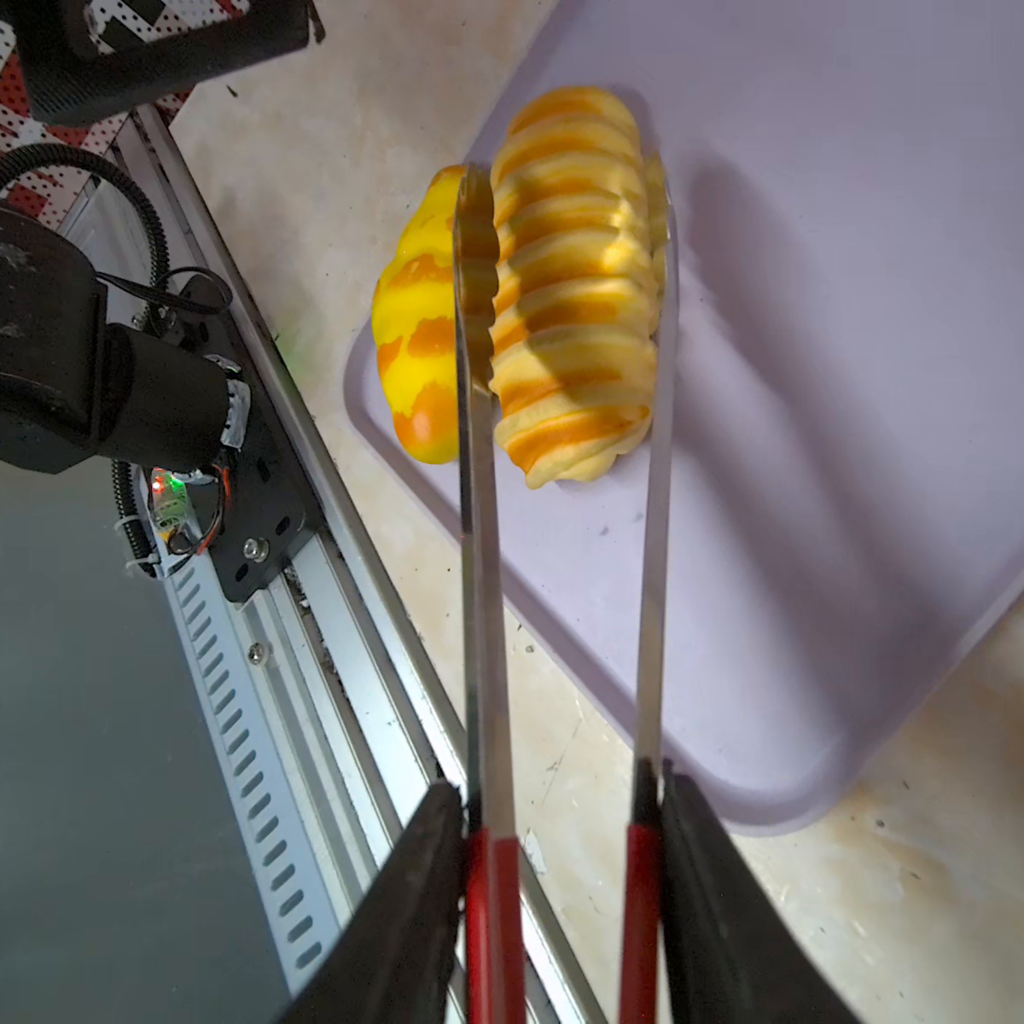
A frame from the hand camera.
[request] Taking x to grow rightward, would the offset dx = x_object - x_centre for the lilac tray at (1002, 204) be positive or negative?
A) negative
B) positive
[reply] B)
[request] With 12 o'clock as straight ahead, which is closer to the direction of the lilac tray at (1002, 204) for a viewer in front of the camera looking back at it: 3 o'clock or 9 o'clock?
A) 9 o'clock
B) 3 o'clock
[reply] A)
